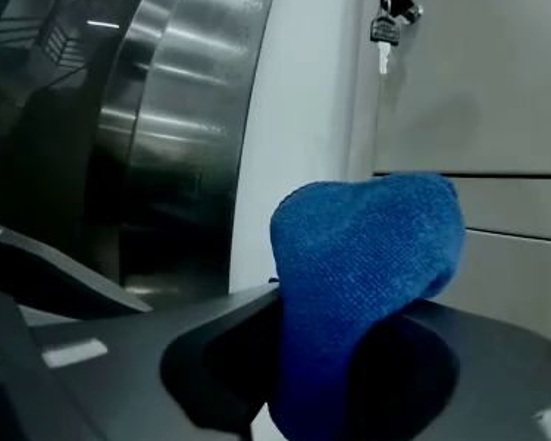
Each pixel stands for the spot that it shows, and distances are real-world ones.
The Euclidean distance from the spot at pixel (506, 131) to the spot at pixel (172, 34) measures 22 cm.
The camera depth at the spot at pixel (165, 280) is 15 cm.
The spot at pixel (445, 77) lies at roughly 10 cm from the camera.
Between the spot at pixel (506, 131) and the spot at pixel (172, 34), the greater distance from the camera belongs to the spot at pixel (172, 34).
Along the optical axis, the spot at pixel (307, 71) is offset behind the spot at pixel (406, 203) by 12 cm.
From the viewpoint of this photo, the spot at pixel (509, 278) is 8 cm away.
